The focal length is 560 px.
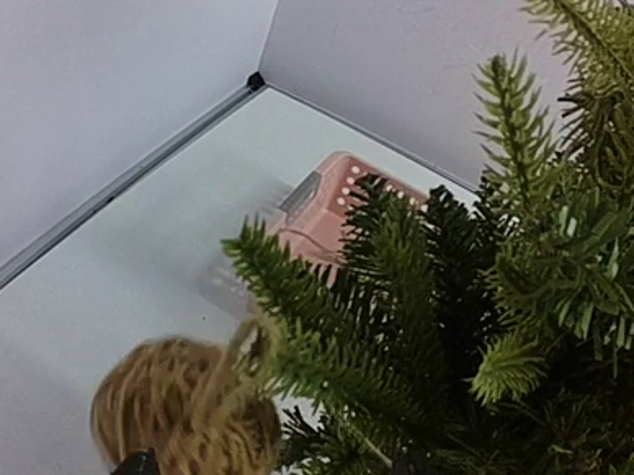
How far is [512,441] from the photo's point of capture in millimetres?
135

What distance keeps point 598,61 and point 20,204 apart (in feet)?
1.592

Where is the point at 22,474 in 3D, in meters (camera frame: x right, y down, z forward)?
(-0.210, 0.177, 0.342)

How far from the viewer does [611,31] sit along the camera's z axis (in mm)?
108

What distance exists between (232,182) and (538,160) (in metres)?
0.564

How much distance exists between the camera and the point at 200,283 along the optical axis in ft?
1.739

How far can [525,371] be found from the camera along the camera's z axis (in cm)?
12.2

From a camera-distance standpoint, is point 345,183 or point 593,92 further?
point 345,183

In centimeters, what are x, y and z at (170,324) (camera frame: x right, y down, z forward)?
(-13.0, 7.9, 48.6)

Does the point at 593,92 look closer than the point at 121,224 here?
Yes

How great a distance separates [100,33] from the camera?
0.448 m

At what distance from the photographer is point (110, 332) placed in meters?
0.457

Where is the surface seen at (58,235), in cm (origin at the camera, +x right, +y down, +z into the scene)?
(-26.0, 0.1, 52.0)

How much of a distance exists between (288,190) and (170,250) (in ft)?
0.612

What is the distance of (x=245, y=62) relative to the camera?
81.0 centimetres

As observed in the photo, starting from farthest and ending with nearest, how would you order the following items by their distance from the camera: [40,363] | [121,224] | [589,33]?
[121,224] > [40,363] > [589,33]

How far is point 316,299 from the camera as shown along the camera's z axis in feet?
0.466

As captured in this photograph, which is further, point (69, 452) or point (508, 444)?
point (69, 452)

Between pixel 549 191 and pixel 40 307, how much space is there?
1.473ft

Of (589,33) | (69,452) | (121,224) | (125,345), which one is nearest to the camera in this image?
(589,33)

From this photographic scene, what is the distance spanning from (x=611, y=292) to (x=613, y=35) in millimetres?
58

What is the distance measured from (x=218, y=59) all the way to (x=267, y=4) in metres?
0.132

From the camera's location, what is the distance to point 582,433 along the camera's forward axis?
4.79 inches
